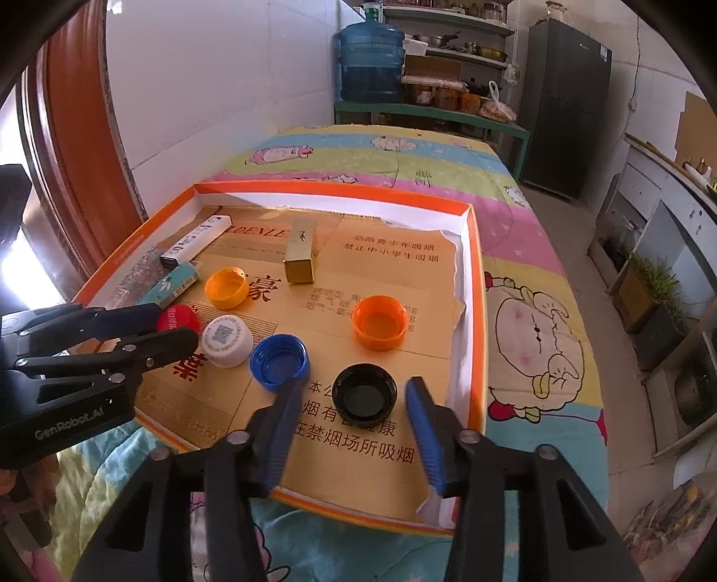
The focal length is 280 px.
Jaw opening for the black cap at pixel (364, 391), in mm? roughly 31 mm
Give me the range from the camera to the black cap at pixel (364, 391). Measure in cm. roughly 13.4 cm
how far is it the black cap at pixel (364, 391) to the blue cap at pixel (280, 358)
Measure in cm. roughly 4.8 cm
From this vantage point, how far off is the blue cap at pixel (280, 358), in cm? roughly 14.2 cm
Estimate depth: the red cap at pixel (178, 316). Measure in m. roughly 0.152 m
